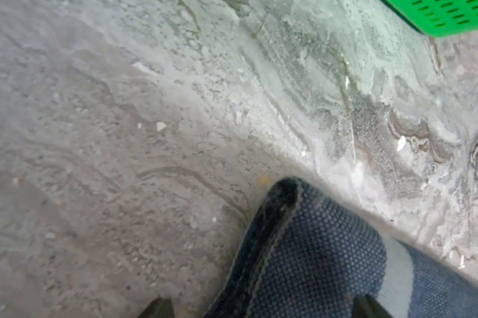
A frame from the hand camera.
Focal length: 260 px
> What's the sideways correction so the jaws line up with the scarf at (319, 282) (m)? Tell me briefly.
0.022 m right.
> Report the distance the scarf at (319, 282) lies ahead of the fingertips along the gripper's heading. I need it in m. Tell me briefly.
Looks like 0.008 m.
